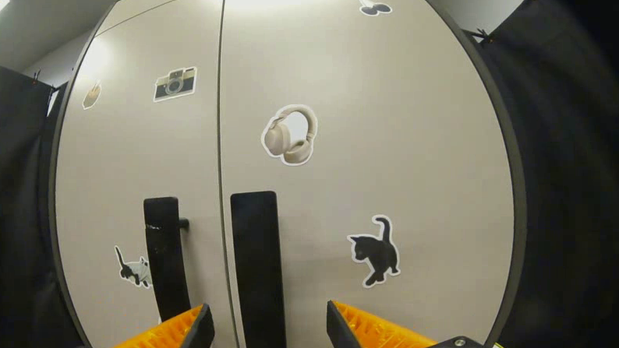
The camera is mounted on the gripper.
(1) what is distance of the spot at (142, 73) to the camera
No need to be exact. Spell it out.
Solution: Twenty-two centimetres
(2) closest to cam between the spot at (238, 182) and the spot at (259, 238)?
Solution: The spot at (259, 238)
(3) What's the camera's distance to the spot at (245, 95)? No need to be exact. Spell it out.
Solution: Twenty-one centimetres
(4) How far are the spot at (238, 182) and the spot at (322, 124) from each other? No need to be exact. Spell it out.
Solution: Eight centimetres
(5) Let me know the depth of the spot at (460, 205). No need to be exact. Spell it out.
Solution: Eighteen centimetres
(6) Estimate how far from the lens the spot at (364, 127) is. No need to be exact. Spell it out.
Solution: Nineteen centimetres
